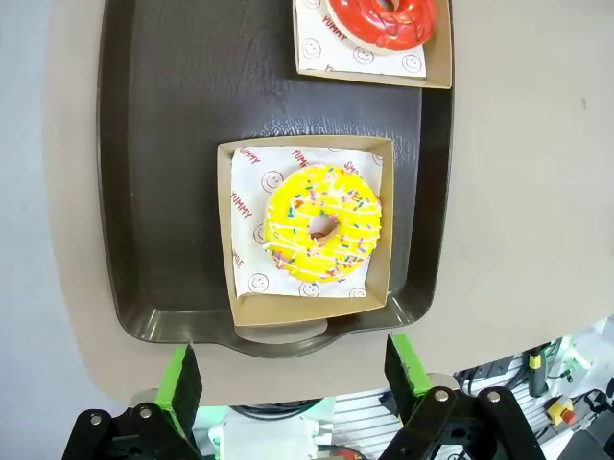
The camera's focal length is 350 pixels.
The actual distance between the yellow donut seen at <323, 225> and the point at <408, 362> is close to 18 centimeters.
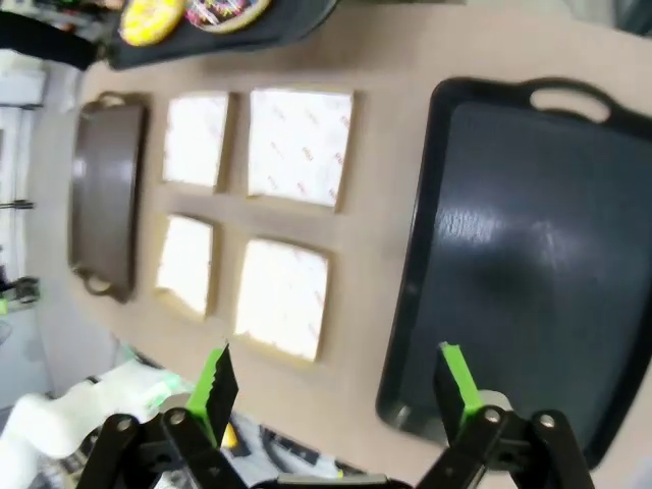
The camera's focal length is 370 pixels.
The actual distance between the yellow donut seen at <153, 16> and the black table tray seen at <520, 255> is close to 46 centimeters.
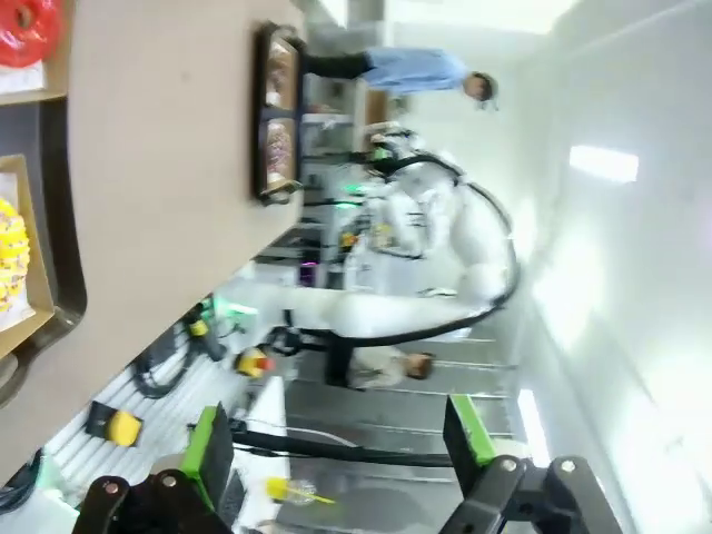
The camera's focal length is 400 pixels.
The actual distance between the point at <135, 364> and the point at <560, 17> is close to 499 centimeters.
